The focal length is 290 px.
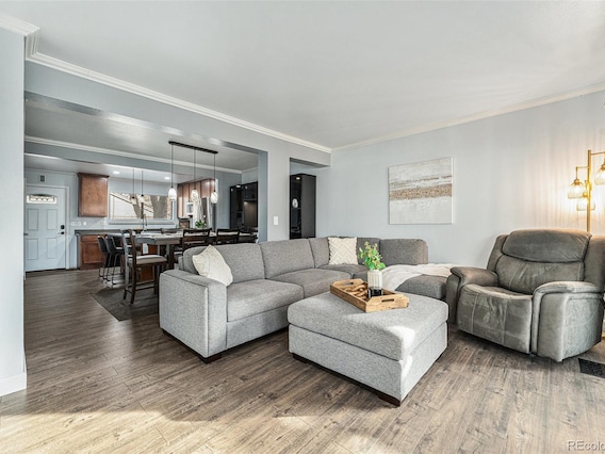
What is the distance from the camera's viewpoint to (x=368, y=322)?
1923 millimetres

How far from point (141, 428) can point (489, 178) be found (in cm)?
430

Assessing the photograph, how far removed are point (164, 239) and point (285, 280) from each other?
206 centimetres

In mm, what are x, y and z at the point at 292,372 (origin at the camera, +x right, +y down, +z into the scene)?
(-80, 1106, 2200)

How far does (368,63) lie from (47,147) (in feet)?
18.0

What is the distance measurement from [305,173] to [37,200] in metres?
6.28

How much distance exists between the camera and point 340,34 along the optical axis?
7.02 feet

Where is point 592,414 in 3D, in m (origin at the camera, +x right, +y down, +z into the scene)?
(1.71, 1.10, 1.75)

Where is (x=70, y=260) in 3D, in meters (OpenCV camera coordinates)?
(-5.66, 0.82, 6.91)

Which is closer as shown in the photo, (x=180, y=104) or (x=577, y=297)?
(x=577, y=297)

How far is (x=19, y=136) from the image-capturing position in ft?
6.44

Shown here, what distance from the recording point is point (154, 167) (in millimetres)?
6303

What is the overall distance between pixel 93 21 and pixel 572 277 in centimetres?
444

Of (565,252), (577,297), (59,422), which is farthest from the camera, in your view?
(565,252)

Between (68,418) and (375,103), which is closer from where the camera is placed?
(68,418)

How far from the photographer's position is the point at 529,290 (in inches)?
116

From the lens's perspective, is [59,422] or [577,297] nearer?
[59,422]

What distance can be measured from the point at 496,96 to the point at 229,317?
3650mm

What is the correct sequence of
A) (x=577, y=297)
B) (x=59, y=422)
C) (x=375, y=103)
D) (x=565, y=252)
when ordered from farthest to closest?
1. (x=375, y=103)
2. (x=565, y=252)
3. (x=577, y=297)
4. (x=59, y=422)

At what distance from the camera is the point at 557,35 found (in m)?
2.20

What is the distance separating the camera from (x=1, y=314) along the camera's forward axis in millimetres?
1887

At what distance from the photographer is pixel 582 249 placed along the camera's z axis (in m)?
2.78

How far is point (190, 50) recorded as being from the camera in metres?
2.32
